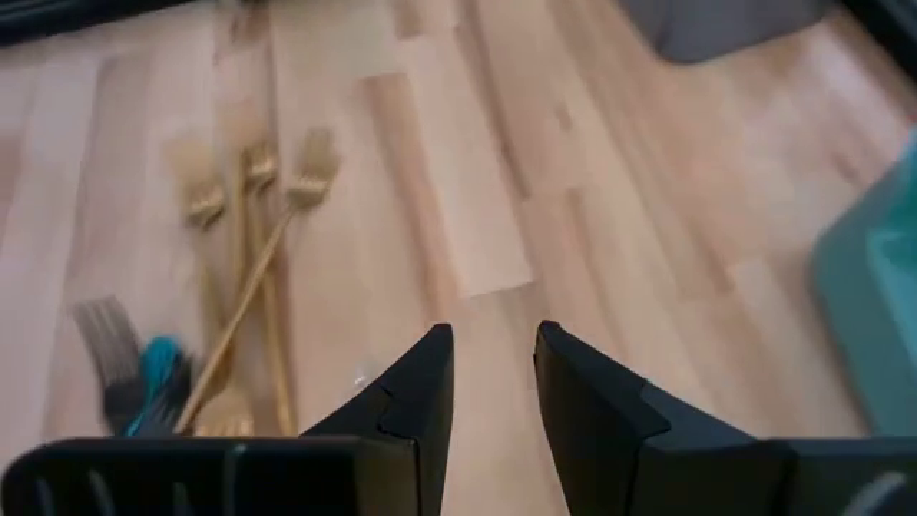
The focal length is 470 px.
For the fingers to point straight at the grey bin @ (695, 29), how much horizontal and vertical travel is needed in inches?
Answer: right: 5.5, up: 3.5
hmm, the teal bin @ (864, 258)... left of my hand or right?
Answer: right
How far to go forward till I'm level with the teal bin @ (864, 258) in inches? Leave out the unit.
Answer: 3.3
